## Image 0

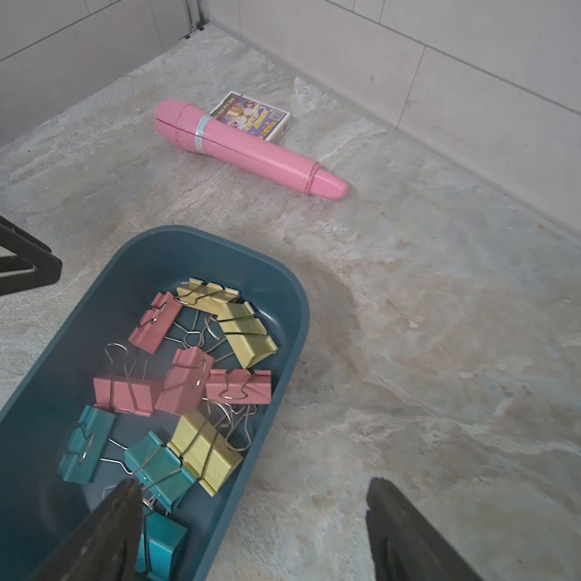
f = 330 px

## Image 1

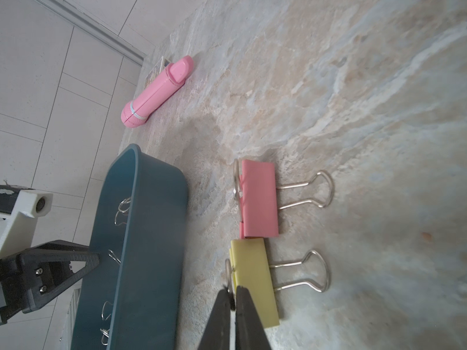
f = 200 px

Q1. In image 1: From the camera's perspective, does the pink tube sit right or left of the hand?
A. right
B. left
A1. B.

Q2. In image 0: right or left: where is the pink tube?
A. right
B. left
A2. B.

